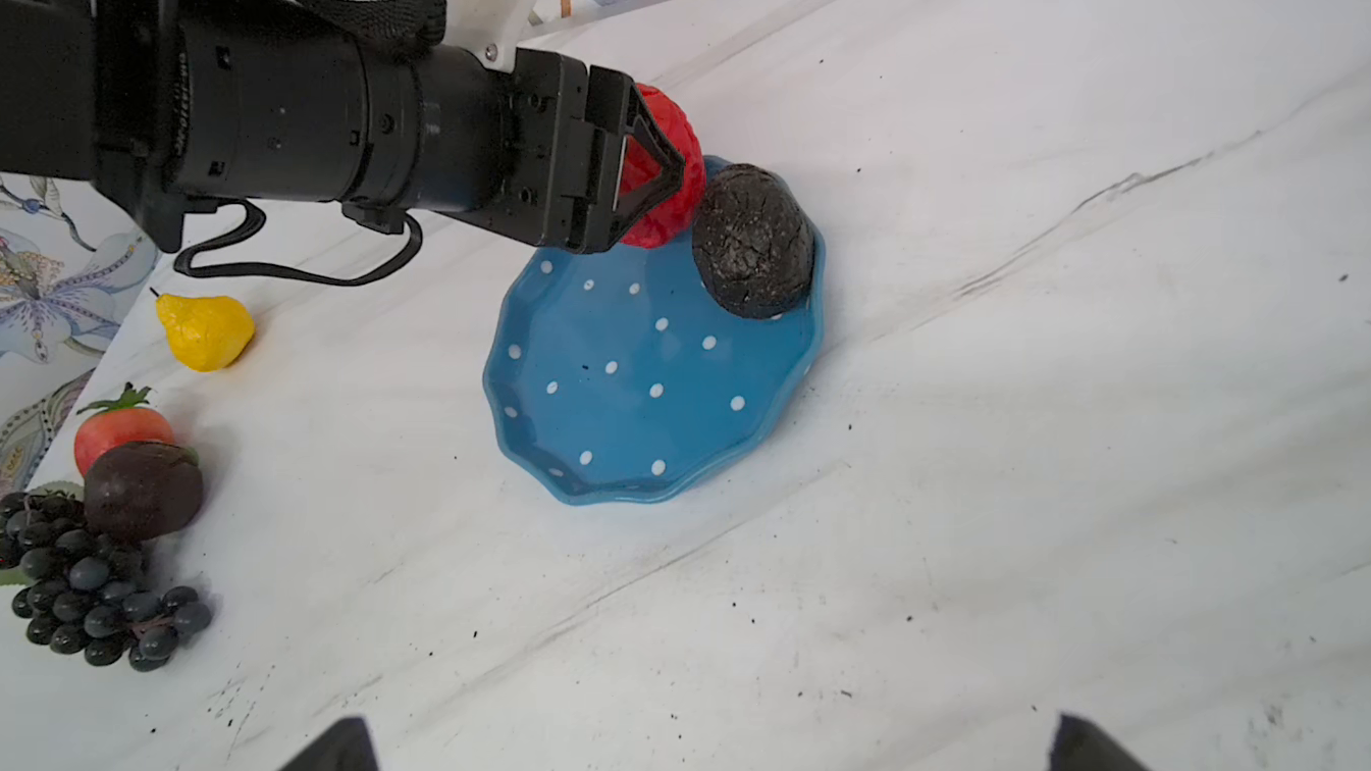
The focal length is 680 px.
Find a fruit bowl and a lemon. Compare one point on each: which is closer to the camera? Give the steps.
Fruit bowl: at (602, 429), depth ≈ 35.6 cm
Lemon: at (205, 332), depth ≈ 49.6 cm
Comparison: 35.6 < 49.6
Closer to the camera: fruit bowl
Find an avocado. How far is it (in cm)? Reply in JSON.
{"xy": [755, 241], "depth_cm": 30.4}
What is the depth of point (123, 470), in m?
0.43
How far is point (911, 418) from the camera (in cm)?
30.5
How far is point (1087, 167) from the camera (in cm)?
32.6
